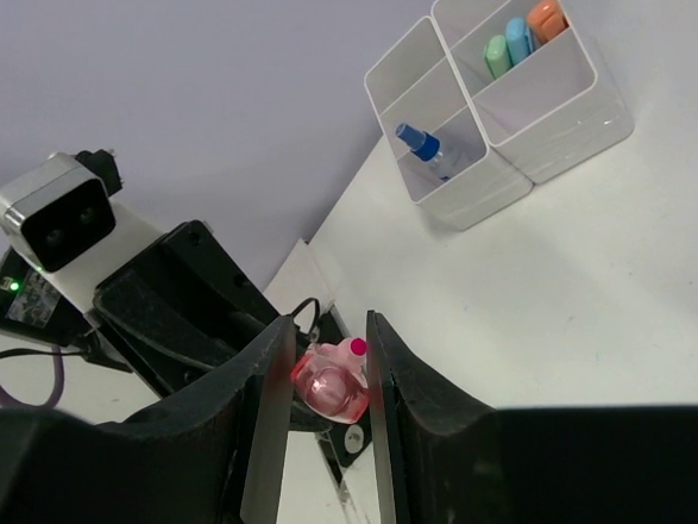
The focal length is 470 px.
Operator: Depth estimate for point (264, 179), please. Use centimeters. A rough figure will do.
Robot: Depth: 70 cm.
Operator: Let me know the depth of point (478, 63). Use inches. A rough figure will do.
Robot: About 17 in.
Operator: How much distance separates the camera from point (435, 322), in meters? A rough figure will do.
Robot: About 0.47 m.
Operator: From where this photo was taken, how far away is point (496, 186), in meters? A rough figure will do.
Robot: Looks like 0.43 m.
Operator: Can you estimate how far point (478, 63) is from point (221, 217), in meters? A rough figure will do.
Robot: The distance is about 0.43 m.
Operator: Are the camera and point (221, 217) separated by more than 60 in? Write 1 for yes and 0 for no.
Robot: 0
